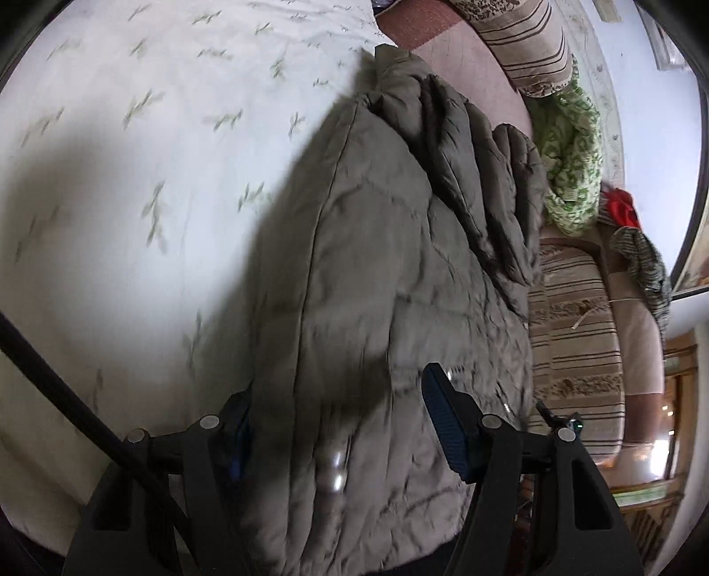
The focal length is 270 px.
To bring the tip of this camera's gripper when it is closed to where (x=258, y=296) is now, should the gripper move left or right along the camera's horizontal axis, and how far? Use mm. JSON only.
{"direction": "left", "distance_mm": 43}

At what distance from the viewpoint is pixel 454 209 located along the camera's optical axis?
0.796 ft

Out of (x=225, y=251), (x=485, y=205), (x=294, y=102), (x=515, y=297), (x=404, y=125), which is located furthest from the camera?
(x=515, y=297)

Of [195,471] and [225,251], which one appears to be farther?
[225,251]

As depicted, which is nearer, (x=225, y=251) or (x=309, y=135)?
(x=225, y=251)

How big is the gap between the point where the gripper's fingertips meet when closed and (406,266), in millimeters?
70

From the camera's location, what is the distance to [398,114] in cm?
18.8

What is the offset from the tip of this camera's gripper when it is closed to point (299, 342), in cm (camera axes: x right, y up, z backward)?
(-1.8, 1.9, 3.9)

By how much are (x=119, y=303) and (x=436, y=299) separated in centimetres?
18.5

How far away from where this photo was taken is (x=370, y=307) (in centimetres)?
12.6

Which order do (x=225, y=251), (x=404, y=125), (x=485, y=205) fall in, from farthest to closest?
1. (x=485, y=205)
2. (x=404, y=125)
3. (x=225, y=251)

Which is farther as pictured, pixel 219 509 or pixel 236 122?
pixel 236 122

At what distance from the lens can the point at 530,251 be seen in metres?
0.30

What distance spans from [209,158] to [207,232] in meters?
0.04

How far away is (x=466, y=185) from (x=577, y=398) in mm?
762

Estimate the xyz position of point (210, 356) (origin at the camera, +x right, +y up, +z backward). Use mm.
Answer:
(-60, -25, -102)

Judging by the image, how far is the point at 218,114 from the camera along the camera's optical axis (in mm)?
112

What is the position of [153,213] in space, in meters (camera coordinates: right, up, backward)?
(-0.083, 0.034, -0.087)

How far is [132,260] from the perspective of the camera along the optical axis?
0.262 feet

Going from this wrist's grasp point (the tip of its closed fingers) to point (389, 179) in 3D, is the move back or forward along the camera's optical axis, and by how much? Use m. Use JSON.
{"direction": "forward", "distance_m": 0.040}

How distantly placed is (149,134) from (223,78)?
0.223 feet

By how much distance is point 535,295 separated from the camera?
2.555ft

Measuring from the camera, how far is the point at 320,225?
119mm

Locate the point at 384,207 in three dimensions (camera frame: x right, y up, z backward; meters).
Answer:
(0.019, 0.054, -0.157)

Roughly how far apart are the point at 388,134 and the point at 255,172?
11.3 cm

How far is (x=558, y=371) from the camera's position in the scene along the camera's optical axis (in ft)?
2.06

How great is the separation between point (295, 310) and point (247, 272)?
3.9 centimetres
